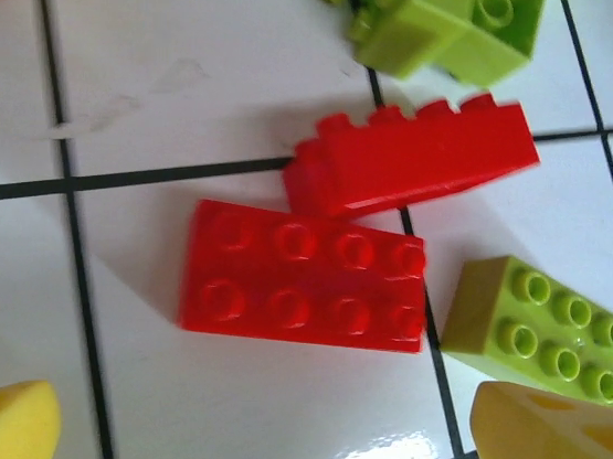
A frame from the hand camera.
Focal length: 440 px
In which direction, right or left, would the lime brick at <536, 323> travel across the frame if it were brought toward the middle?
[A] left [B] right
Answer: [A] left
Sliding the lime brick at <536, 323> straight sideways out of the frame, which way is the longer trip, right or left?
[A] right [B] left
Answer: [B] left
